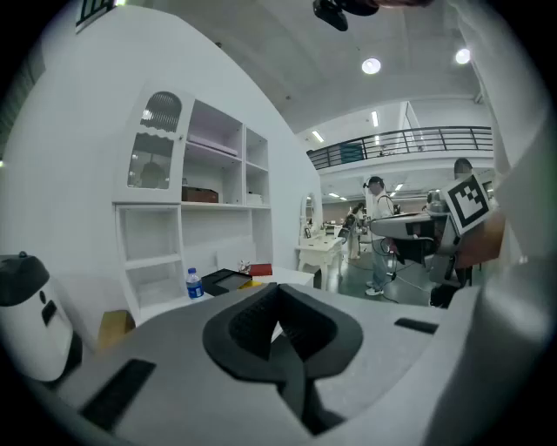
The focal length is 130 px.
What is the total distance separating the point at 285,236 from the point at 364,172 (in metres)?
4.049

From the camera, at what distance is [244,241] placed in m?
1.180

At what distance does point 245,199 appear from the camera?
0.879m

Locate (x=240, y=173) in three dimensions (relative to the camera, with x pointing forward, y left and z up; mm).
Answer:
(858, 258, 326)

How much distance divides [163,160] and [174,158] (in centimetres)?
5.5

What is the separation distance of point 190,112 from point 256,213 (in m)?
0.914

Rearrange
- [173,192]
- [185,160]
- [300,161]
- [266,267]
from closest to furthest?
[173,192]
[185,160]
[266,267]
[300,161]

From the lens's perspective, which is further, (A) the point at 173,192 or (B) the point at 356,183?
(B) the point at 356,183

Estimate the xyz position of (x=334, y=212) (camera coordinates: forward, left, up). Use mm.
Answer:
(4935, -2240, 349)

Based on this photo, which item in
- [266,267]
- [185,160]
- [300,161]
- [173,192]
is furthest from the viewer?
[300,161]

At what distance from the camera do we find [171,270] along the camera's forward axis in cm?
66.9

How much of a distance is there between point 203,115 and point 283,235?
4.598 ft

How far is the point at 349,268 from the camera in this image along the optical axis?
2.625 metres

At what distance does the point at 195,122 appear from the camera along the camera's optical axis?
0.699 meters

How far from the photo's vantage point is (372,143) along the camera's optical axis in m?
3.657

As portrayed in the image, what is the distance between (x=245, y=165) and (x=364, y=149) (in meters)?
4.830

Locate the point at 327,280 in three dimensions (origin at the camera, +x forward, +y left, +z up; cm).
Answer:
(216.1, -89.6, -108.5)

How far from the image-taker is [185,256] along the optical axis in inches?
30.59

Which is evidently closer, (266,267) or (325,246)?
(266,267)

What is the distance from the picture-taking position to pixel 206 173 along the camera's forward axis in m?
0.871

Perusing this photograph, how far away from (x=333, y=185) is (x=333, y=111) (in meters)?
2.726

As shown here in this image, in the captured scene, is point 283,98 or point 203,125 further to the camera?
point 283,98

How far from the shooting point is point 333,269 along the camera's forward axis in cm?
264.2
